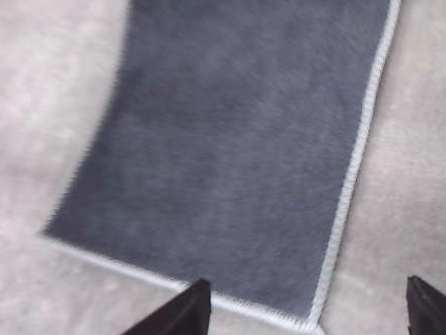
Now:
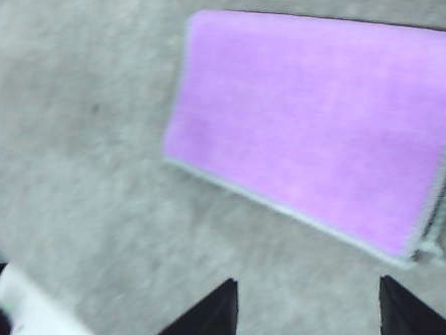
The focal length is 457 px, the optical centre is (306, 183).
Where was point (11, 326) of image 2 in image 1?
out of view
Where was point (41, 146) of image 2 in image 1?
out of view
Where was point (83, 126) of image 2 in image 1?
out of view
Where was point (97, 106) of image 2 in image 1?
out of view
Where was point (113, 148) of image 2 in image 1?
out of view
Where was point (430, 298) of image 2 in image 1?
out of view
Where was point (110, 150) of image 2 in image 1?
out of view
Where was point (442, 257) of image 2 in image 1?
out of view
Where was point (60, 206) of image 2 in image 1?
out of view
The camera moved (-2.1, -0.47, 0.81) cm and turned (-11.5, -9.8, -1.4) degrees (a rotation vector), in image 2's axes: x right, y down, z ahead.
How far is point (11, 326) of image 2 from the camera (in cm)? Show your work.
In image 1: out of view, so can't triangulate
Estimated depth: about 48.6 cm
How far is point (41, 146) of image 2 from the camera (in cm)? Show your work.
In image 1: out of view, so can't triangulate
Estimated depth: about 50.1 cm
